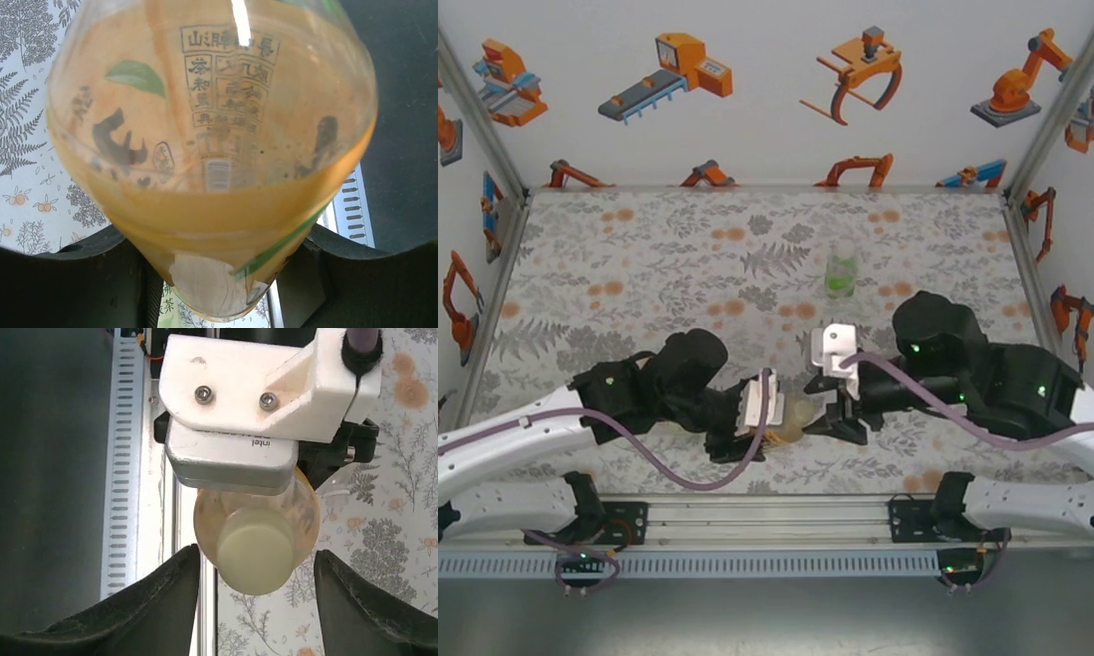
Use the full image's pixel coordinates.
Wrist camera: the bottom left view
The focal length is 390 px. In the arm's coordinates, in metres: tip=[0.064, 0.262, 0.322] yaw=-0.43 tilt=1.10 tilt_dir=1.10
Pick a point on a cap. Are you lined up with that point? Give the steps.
Cap: pixel (254, 554)
Spot straight below the gripper: (256, 556)
Gap right in the image ≈ -0.001 m
Gap up in the image ≈ 0.000 m
Image right, in the arm's axes = (cos(yaw), sin(yaw)) = (cos(-0.43), sin(-0.43)) = (0.909, -0.417)
Image up, in the arm's axes = (-sin(yaw), cos(yaw)) = (0.417, 0.909)
Move = gap right * image right + gap up * image up = -0.001 * (0.909, -0.417) + 0.000 * (0.417, 0.909) = (-0.001, 0.000) m
Target = tip + move = (0.064, 0.262) + (-0.001, 0.000) = (0.063, 0.262) m
Distance to move = sqrt((-0.001)^2 + 0.000^2) = 0.001 m
Lined up (within 0.02 m)? 0.001 < 0.02, so yes
